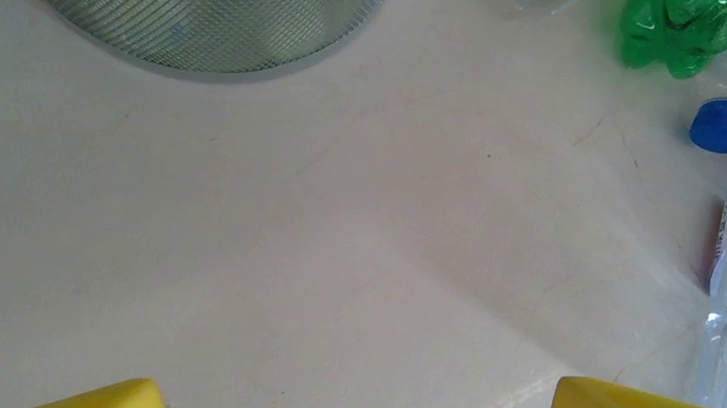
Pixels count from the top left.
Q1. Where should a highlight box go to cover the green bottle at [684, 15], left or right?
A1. right

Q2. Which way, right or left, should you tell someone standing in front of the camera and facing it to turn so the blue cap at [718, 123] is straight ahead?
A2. left

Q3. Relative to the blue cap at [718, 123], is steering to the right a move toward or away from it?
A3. toward

